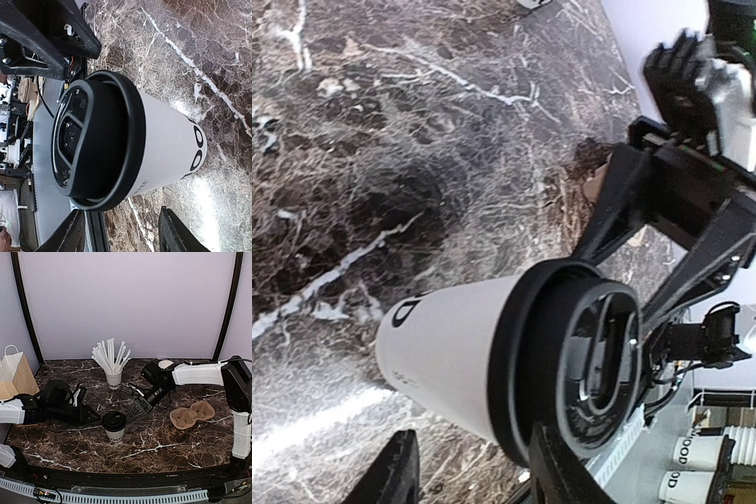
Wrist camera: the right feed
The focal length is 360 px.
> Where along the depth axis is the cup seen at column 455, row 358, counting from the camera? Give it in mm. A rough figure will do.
Roughly 128 millimeters.
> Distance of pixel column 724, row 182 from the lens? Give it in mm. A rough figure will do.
That's 162 millimeters.
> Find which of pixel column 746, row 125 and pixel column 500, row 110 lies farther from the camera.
Farther: pixel column 500, row 110
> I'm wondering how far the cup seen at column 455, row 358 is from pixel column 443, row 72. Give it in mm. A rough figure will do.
About 217 millimeters.
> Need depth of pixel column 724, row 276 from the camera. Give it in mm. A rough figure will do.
Roughly 179 millimeters from the viewpoint.
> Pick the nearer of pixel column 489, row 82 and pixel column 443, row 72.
Pixel column 443, row 72 is nearer the lens.
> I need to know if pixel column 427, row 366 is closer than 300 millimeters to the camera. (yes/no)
Yes.
